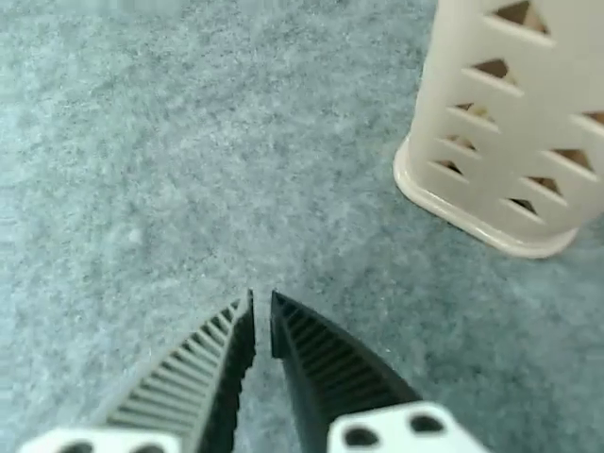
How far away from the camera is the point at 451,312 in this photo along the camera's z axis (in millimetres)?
163

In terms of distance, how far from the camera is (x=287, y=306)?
0.123 metres

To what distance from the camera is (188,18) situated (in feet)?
0.737

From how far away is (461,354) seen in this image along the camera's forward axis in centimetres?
15.8

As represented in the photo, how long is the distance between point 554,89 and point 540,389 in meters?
0.105

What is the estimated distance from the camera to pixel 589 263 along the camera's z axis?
16.5 cm

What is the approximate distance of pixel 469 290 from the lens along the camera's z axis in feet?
0.543

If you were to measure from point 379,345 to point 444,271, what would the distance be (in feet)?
0.128

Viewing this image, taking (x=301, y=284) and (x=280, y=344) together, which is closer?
(x=280, y=344)

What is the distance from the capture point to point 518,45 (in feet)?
0.335

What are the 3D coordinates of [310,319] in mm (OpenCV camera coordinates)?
(3, 25, 116)

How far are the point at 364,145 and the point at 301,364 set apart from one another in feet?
0.388

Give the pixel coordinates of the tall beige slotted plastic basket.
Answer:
(509, 141)

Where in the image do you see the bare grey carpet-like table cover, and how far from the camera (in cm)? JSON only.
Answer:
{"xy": [141, 141], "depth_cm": 19.9}

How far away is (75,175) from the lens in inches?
7.70

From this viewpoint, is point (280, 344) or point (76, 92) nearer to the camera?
point (280, 344)

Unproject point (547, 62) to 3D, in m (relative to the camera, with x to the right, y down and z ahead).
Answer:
(0.059, -0.039, 0.101)

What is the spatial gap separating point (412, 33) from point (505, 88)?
11.3 centimetres

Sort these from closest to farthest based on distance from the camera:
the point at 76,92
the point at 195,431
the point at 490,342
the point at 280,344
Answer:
the point at 195,431 < the point at 280,344 < the point at 490,342 < the point at 76,92
